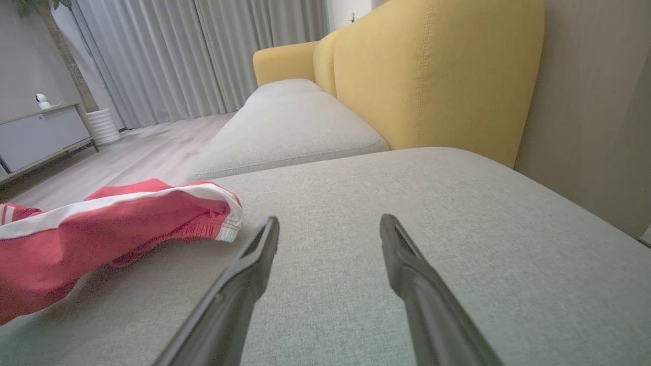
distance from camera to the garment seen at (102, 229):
21.2 centimeters
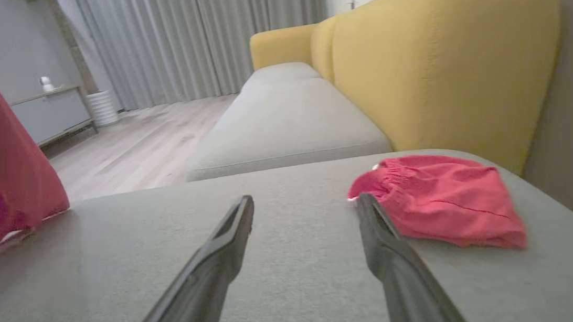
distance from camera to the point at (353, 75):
108.4 centimeters
